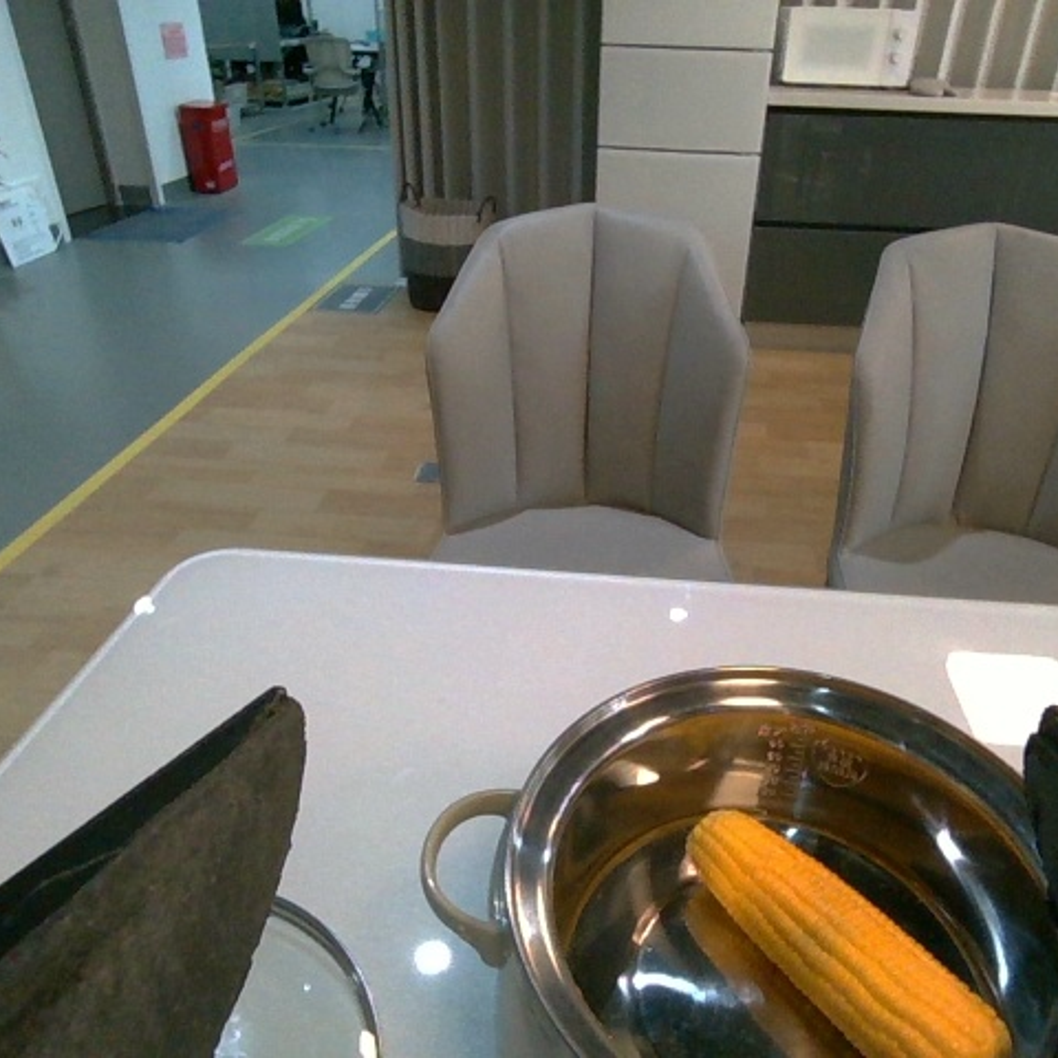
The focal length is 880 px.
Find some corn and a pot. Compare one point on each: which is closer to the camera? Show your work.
Corn: at (882, 990), depth ~ 36.4 cm
Pot: at (618, 959), depth ~ 41.5 cm
Depths: 36.4 < 41.5
Answer: corn
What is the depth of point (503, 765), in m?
0.595
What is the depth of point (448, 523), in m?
1.425
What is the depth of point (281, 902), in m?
0.484
